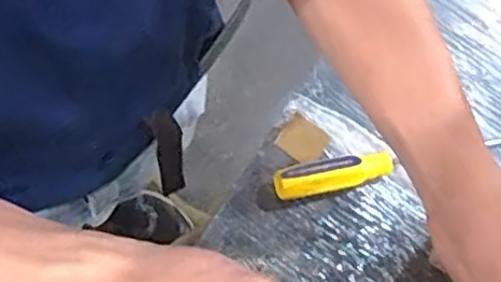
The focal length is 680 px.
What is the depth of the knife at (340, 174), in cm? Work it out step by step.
Edges: (272, 188), (394, 162)
Physical size across the view ≈ 12.0 cm
Size in pixels = √((394 − 272)² + (188 − 162)²) = 125 px
Distance = focal length × physical size / size in pixels = 680 × 12.0 / 125 = 65.3 cm
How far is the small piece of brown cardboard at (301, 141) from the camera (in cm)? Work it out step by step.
Edges: (280, 125), (323, 156)
Physical size across the view ≈ 5.2 cm
Size in pixels = √((323 − 280)² + (156 − 125)²) = 53 px
Distance = focal length × physical size / size in pixels = 680 × 5.2 / 53 = 66.7 cm
